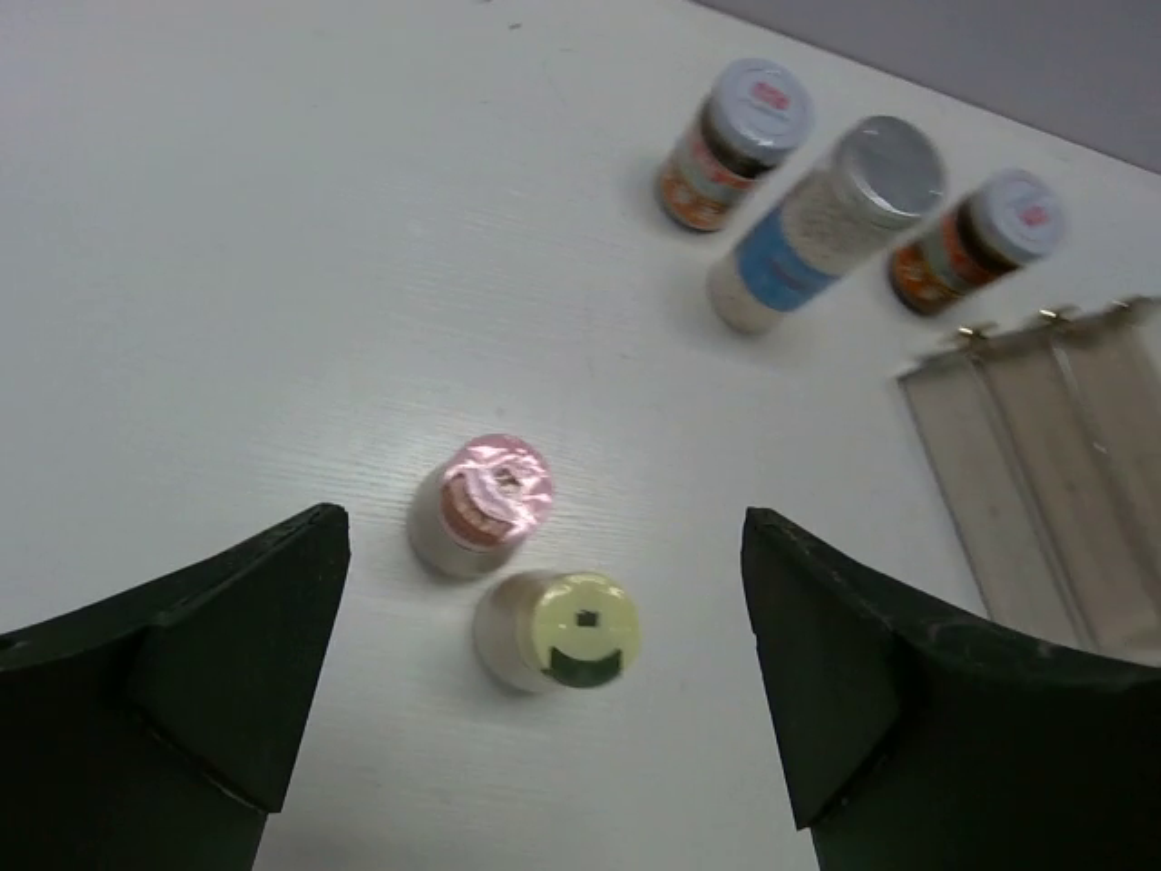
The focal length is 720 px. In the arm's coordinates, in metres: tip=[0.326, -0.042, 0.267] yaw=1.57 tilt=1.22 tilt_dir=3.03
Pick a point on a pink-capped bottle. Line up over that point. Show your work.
Pink-capped bottle: pixel (485, 499)
Where the gripper would land: (413, 615)
Offset right in the picture ≈ 0.015 m
Offset up in the picture ≈ 0.039 m
Picture right, in the arm's axes = (cos(yaw), sin(yaw)) = (cos(1.57), sin(1.57)) = (0.001, 1.000)
Picture up, in the arm's axes = (-sin(yaw), cos(yaw)) = (-1.000, 0.001)
Move = offset right · picture right + offset up · picture up = 0.015 · (0.001, 1.000) + 0.039 · (-1.000, 0.001) = (-0.039, 0.015) m
Target = tip + move = (0.326, -0.042) + (-0.039, 0.015) = (0.287, -0.027) m
Distance to move = √((-0.039)² + 0.015²) = 0.042 m
Lined up already (within 0.02 m)? 0.042 ≥ 0.02, so no
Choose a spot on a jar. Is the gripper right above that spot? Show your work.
Jar: pixel (755, 117)
Where the gripper would land: (413, 615)
Offset right in the picture ≈ 0.159 m
Offset up in the picture ≈ 0.272 m
Picture right, in the arm's axes = (cos(yaw), sin(yaw)) = (cos(1.57), sin(1.57)) = (0.001, 1.000)
Picture up, in the arm's axes = (-sin(yaw), cos(yaw)) = (-1.000, 0.001)
Move = offset right · picture right + offset up · picture up = 0.159 · (0.001, 1.000) + 0.272 · (-1.000, 0.001) = (-0.272, 0.159) m
Target = tip + move = (0.326, -0.042) + (-0.272, 0.159) = (0.054, 0.117) m
Distance to move = √((-0.272)² + 0.159²) = 0.315 m
Lined up (within 0.02 m)? 0.315 ≥ 0.02, so no
